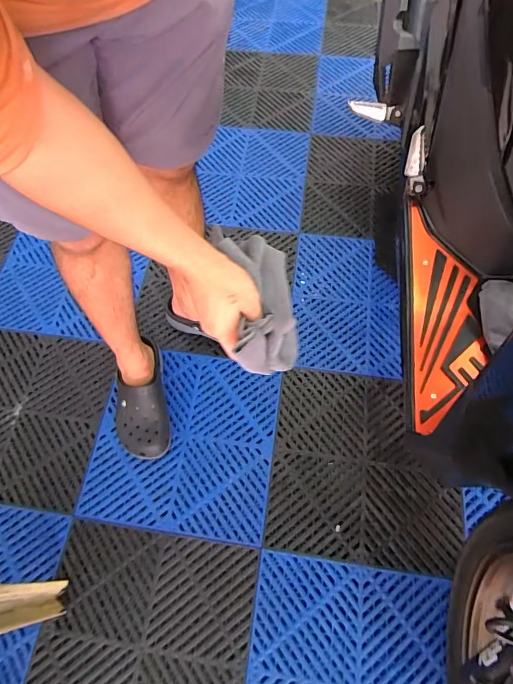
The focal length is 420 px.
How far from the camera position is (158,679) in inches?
28.72

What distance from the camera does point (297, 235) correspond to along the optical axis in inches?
45.92

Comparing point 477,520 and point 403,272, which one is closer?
point 403,272

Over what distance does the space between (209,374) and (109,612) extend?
1.657 feet

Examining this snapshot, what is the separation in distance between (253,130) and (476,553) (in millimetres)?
1270

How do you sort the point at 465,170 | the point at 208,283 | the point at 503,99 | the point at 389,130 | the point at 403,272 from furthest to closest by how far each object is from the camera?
the point at 389,130 > the point at 403,272 > the point at 465,170 > the point at 503,99 > the point at 208,283

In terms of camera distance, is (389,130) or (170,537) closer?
(170,537)

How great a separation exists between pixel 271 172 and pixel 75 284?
2.617 ft

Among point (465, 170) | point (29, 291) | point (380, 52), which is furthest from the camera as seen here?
point (29, 291)

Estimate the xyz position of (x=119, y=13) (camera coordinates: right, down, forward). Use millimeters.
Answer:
(-134, -323, 403)

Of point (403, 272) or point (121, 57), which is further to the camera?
point (403, 272)

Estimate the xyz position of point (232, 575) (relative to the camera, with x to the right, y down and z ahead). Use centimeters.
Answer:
(-4.7, 44.8, 80.7)

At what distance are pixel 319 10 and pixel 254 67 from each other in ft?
1.300

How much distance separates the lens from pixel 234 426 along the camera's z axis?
94.7 centimetres

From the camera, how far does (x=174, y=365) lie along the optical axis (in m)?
1.010

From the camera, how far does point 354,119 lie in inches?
53.04

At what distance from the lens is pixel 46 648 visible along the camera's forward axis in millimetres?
735

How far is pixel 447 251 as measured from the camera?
2.461ft

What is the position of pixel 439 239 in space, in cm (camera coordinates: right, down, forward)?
(32.4, -18.3, 74.9)

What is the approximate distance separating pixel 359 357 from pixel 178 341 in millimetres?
445

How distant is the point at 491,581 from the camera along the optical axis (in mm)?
687

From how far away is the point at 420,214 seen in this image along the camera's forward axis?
0.761 metres

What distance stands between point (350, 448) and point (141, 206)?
0.717m
